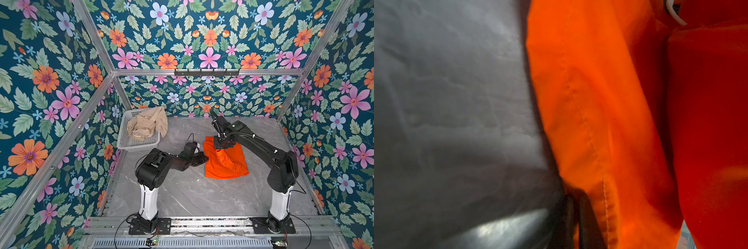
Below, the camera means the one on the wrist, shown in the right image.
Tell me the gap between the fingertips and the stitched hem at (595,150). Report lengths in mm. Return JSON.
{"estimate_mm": 33}
